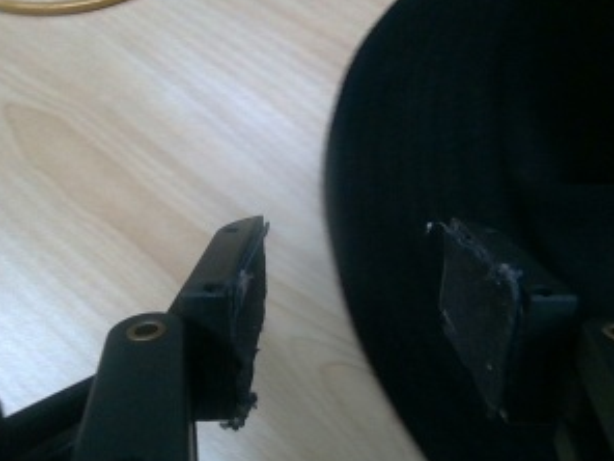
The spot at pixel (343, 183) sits 19.0 centimetres from the camera.
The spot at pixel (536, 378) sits 7.6 centimetres from the camera.
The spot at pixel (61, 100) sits 20.4 centimetres from the camera.
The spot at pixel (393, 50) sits 20.9 centimetres from the camera.
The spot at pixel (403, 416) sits 16.3 centimetres from the camera.
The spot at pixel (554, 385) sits 7.6 centimetres from the camera.
